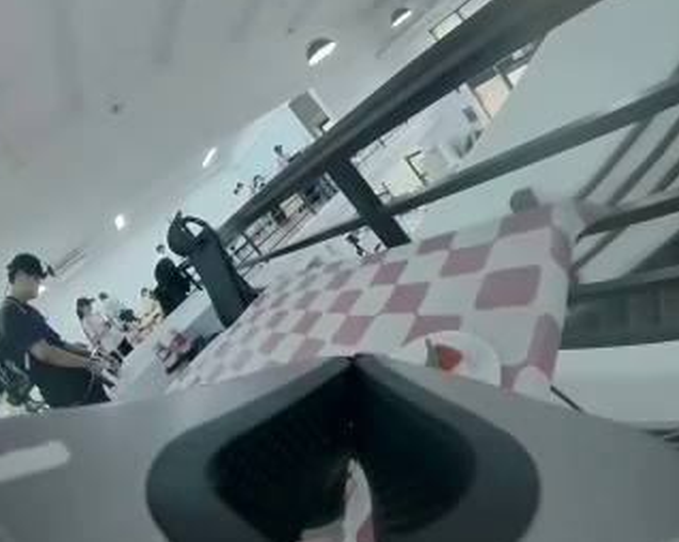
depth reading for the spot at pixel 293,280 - 113 centimetres
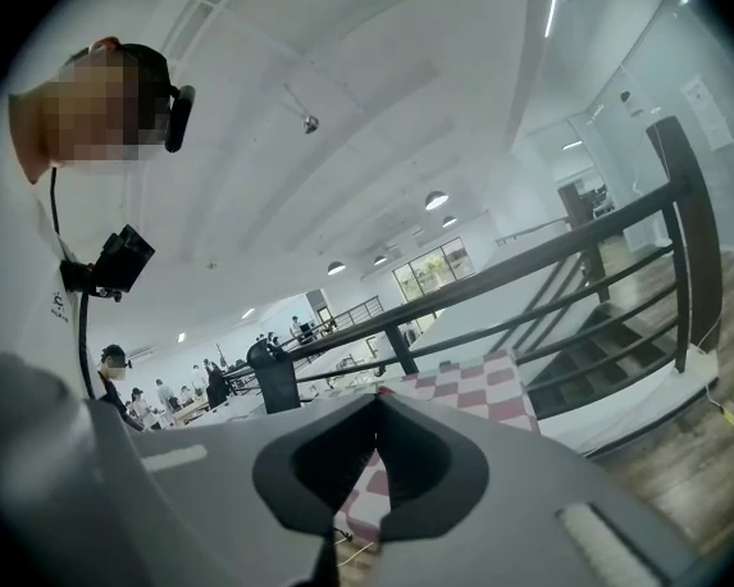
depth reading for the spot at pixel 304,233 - 545 centimetres
